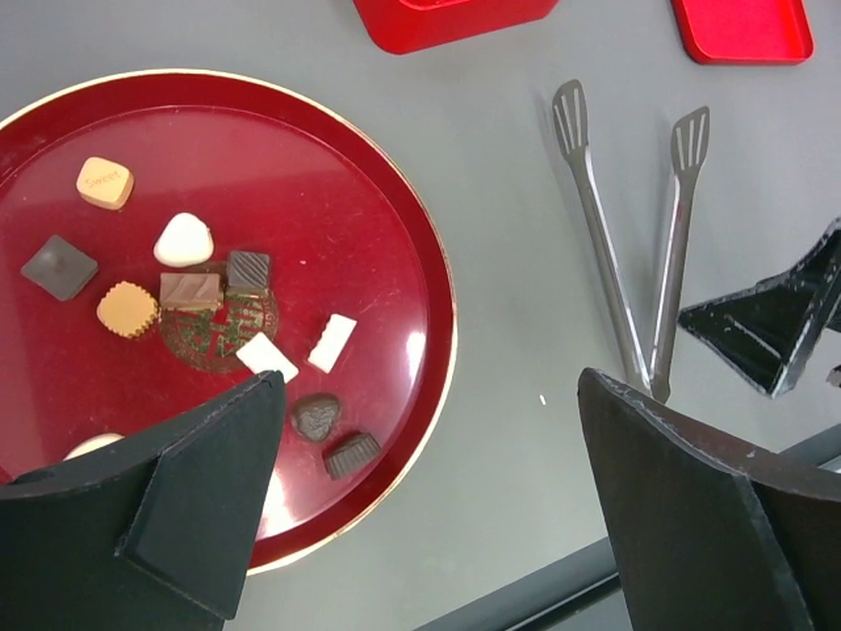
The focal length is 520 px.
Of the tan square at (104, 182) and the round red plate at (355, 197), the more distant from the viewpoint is the round red plate.
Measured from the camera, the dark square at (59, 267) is 0.28 m away.
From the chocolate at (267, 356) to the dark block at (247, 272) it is 0.05 m.
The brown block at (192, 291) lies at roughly 0.30 m from the camera.
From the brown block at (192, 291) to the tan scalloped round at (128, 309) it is 0.04 m.
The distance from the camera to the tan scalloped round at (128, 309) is 0.29 m.
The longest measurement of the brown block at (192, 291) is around 0.03 m.
